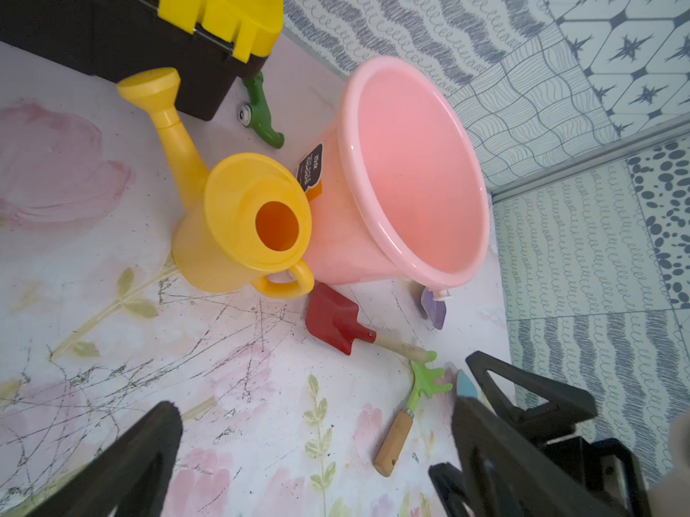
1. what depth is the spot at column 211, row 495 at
0.26 m
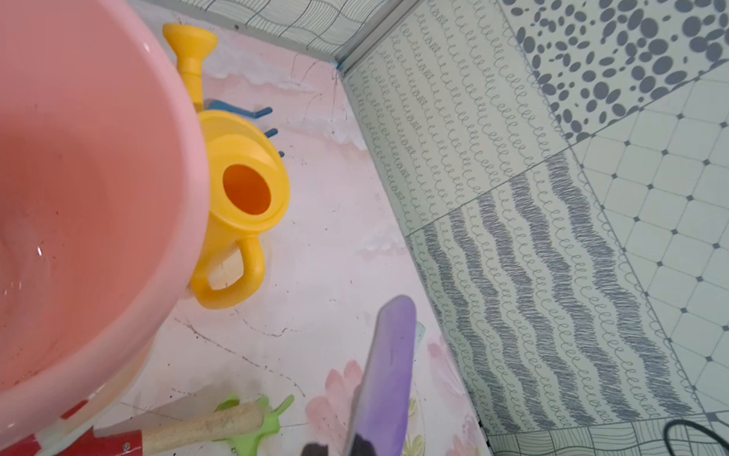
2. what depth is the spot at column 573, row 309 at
0.59 m
